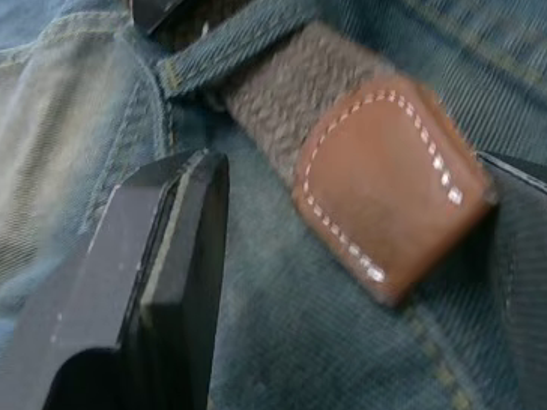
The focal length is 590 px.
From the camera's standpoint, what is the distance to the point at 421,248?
0.087m

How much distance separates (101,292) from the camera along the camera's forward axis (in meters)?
0.061

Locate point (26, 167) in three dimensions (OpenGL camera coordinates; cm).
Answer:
(-7.9, 1.2, -18.9)

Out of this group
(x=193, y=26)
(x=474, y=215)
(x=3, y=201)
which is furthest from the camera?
(x=3, y=201)

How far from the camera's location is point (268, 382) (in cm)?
10.6

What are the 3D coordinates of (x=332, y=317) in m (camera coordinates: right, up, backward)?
(0.011, -0.020, -0.107)

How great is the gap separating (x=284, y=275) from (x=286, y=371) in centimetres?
1.9

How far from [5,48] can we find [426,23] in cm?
17.5

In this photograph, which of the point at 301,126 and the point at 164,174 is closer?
the point at 164,174

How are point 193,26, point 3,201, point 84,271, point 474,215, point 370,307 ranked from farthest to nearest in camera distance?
point 3,201 > point 193,26 > point 370,307 > point 474,215 > point 84,271

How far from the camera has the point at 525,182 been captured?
3.05 inches

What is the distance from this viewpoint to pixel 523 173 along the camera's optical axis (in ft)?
0.261

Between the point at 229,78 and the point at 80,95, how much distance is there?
9.0 centimetres

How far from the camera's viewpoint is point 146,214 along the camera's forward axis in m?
0.069

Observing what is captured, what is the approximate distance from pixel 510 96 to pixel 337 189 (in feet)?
0.142

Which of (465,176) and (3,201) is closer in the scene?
(465,176)

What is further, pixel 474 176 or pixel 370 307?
pixel 370 307

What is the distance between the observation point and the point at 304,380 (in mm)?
104

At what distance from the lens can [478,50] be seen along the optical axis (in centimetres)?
12.0

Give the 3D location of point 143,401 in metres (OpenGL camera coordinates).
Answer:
(-0.013, -0.020, -0.061)

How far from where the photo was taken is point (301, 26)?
0.116 m
